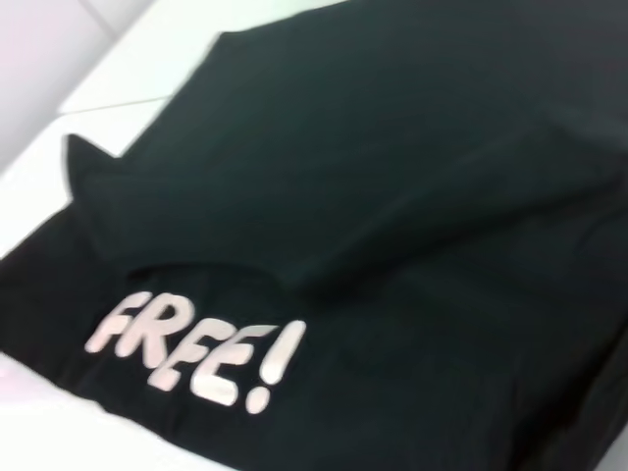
| sensor-to-point (564, 224) distance | 279 mm |
| less depth (point (90, 122) vs point (299, 170)) | point (299, 170) |
| point (74, 62) range from camera | 925 mm |
